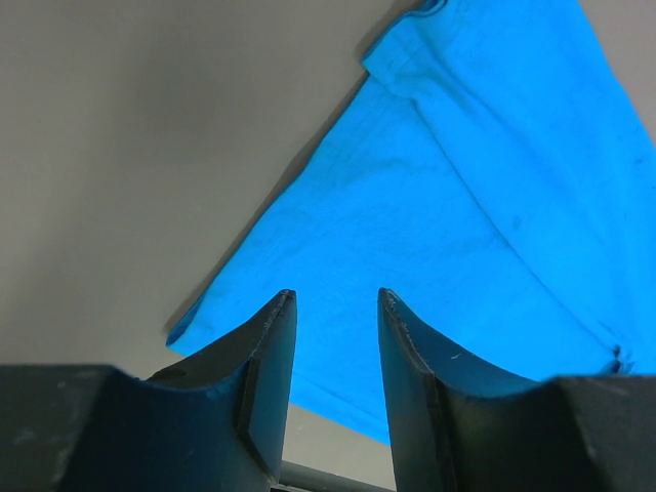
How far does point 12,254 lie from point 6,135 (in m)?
0.059

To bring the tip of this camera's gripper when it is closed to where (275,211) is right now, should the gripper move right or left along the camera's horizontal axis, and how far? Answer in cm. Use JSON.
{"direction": "left", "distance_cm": 3.4}

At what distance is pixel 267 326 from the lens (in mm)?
104

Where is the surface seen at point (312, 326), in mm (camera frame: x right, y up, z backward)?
(-14, -54, -273)

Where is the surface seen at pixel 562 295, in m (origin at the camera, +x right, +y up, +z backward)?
(0.196, -0.042, -0.340)

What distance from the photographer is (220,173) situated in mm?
217

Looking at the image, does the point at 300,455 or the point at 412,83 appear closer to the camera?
the point at 412,83

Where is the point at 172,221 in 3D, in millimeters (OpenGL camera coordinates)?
(-88, 14, -219)

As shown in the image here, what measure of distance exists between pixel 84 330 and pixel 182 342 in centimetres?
5.4

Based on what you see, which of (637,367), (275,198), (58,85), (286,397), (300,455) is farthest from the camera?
(637,367)

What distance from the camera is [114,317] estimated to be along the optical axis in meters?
0.228

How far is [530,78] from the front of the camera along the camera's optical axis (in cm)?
24.9

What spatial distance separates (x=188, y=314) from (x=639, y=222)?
0.367m

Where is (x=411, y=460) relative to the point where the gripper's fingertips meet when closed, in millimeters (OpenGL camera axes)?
(15, -24, 68)

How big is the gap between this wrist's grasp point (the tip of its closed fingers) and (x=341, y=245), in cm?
10.9

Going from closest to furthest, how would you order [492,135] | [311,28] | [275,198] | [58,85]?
[58,85]
[311,28]
[275,198]
[492,135]

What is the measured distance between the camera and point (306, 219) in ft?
0.792

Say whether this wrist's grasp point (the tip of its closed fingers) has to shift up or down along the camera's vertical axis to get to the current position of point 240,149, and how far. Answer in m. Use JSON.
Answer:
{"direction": "up", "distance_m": 0.072}

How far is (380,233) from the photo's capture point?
0.262 meters

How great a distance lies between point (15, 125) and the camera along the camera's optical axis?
0.180m

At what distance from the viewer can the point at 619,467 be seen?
29mm

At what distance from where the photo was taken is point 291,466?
325mm

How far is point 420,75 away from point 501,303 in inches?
7.65

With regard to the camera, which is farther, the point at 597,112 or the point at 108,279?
the point at 597,112

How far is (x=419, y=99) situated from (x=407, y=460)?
19.6 centimetres

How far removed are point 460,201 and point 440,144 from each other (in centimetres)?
4.6

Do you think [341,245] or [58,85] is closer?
[58,85]
